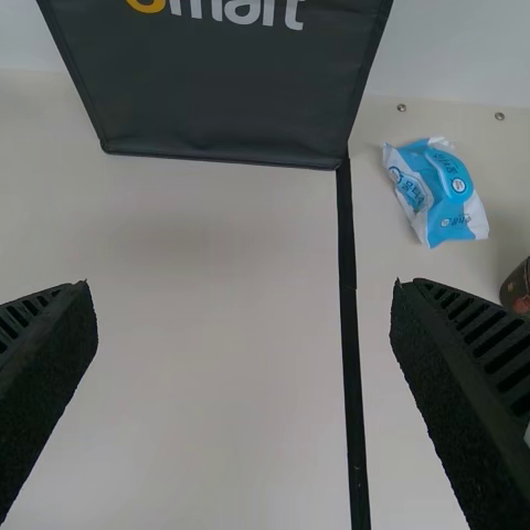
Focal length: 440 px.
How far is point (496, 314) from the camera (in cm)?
9.0
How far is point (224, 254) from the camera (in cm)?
47.8
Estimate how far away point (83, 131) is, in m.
0.535
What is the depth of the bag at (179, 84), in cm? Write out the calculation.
Real size ≈ 29.3 cm
Endpoints: (75, 84), (364, 84)
Size in the image = 364 - 75 = 289 px
Distance from the camera = focal length * real size / size in the image = 440 * 29.3 / 289 = 44.6 cm
